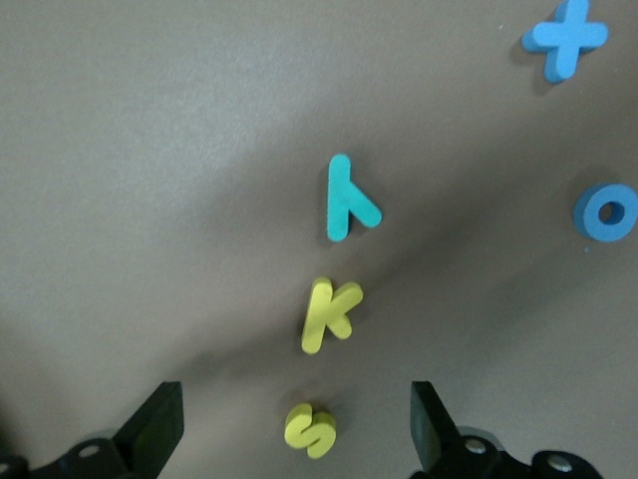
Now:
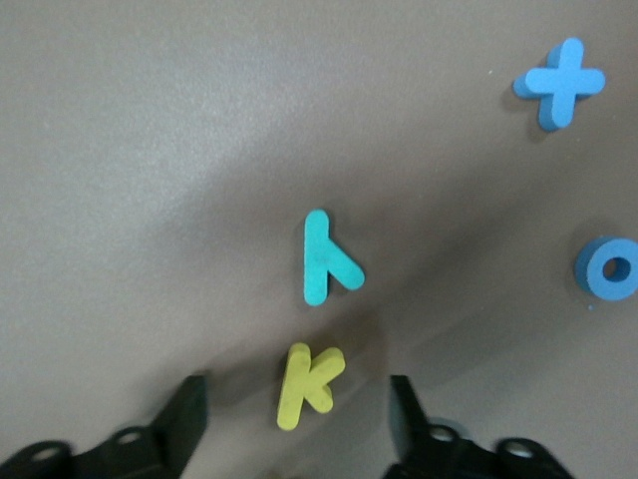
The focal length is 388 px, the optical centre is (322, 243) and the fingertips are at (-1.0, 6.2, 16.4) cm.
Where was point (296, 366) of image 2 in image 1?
[319, 296]
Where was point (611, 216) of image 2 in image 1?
[608, 163]
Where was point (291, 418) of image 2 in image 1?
[314, 343]
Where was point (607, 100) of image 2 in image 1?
[609, 53]
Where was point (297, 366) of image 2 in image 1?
[320, 296]
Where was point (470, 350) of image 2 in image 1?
[475, 288]
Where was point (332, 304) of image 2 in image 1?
[352, 241]
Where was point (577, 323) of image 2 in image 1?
[574, 264]
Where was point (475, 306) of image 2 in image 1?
[481, 247]
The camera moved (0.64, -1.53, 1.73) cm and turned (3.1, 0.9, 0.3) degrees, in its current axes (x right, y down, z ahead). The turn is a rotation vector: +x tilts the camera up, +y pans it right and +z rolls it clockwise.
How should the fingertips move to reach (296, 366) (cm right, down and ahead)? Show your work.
In image 1: (319, 296)
Lens distortion: small
With the camera's turn undone = (319, 296) rotated by (-3.1, -0.9, -0.3) degrees = (313, 318)
Shift in y = 318 − 366 = -48 px
Pixels from centre = 318 − 243 = 75 px
Depth = (focal length × move down − pixels from centre × move ahead) / shift = (388 × (-1.53) − 75 × 1.73) / (-48) = (-593.64 − 129.75) / (-48) = -723.39 / (-48) = 15.1 cm
Right of the camera = (x − centre x) × depth / focal length = (296 − 322) × 15.1 / 388 = -1.0 cm
Down from the camera = (y − centre y) × depth / focal length = (366 − 243) × 15.1 / 388 = 4.8 cm
Offset = (right, down, depth) − fingertips = (-1.0, 4.8, 15.1) − (-1.0, 6.2, 16.4) = (0.0, -1.4, -1.3) cm
Between the fingers? maybe
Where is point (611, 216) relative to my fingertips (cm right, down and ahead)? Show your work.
In image 1: (608, 163)
Lens distortion: small
With the camera's turn undone = (608, 163) rotated by (-3.1, -0.9, -0.3) degrees = (596, 184)
Shift in y = 184 − 216 = -32 px
Pixels from centre = 184 − 243 = -59 px
Depth = (focal length × move down − pixels from centre × move ahead) / shift = (388 × (-1.53) − (-59) × 1.73) / (-32) = (-593.64 − (-102.07)) / (-32) = -491.57 / (-32) = 15.4 cm
Right of the camera = (x − centre x) × depth / focal length = (611 − 322) × 15.4 / 388 = 11.5 cm
Down from the camera = (y − centre y) × depth / focal length = (216 − 243) × 15.4 / 388 = -1.1 cm
Offset = (right, down, depth) − fingertips = (11.5, -1.1, 15.4) − (-1.0, 6.2, 16.4) = (12.5, -7.3, -1.0) cm
Between the fingers? no
